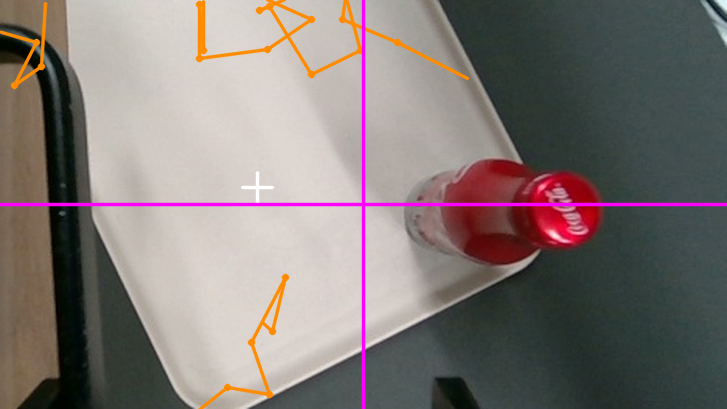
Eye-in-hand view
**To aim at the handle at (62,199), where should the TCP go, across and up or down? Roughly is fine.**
4 cm left and 5 cm up, then it's aligned.

